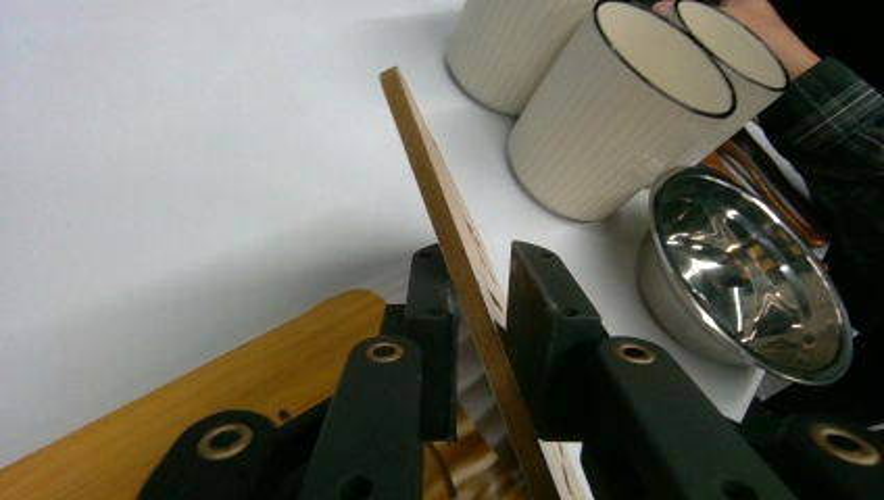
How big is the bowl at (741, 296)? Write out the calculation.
Real size ≈ 12.2 cm
Edge pixels: (650, 202), (830, 381)
Apparent size = √((830 - 650)² + (381 - 202)²) = 254 px
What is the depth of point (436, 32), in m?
0.338
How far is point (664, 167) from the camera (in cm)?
24.3
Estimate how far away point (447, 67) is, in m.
0.319
